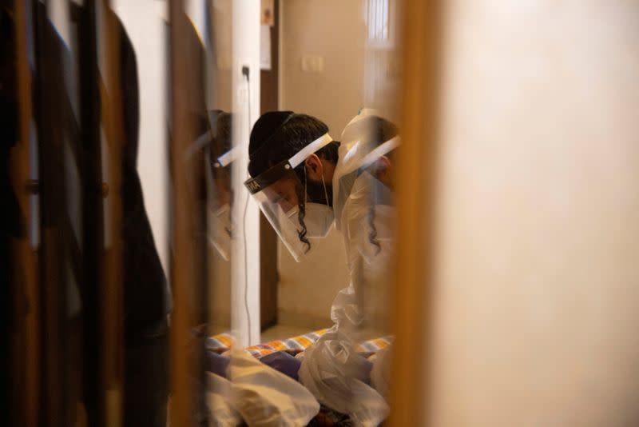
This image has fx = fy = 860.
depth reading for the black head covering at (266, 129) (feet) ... 6.5
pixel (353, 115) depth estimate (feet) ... 5.3
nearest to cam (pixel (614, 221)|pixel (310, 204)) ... pixel (614, 221)
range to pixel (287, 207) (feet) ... 7.0
